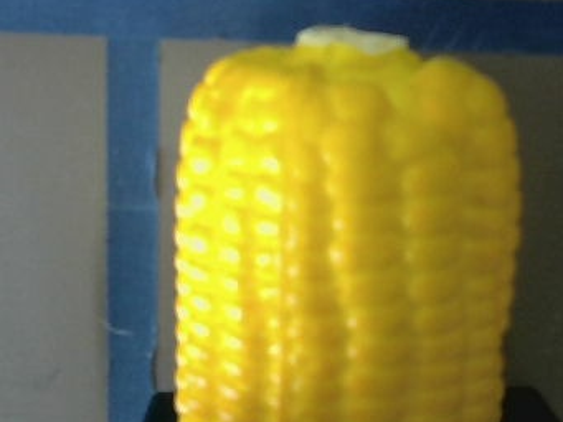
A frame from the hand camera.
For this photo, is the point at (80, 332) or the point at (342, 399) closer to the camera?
The point at (342, 399), by the look of it.
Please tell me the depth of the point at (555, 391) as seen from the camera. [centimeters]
The depth is 15.1 centimeters.
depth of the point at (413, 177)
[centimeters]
Its depth is about 9.5 centimeters.
